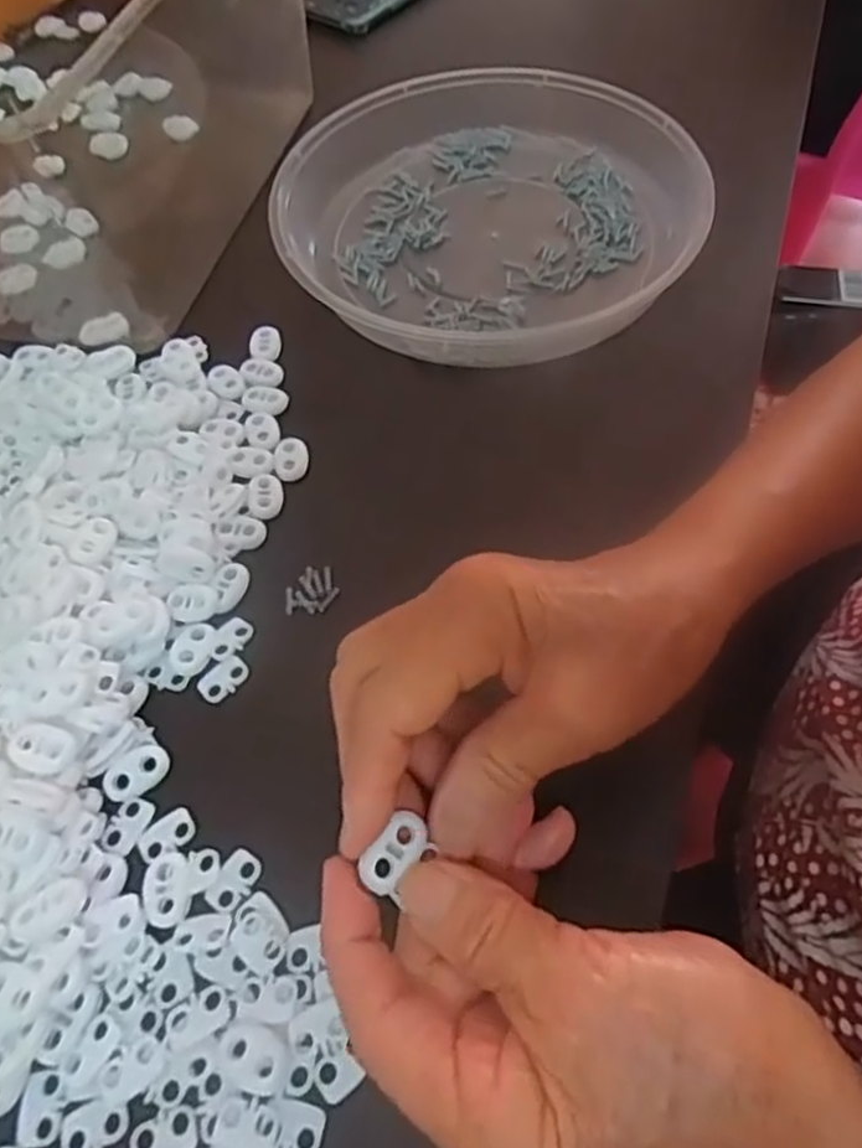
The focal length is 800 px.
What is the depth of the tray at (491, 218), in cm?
44.5
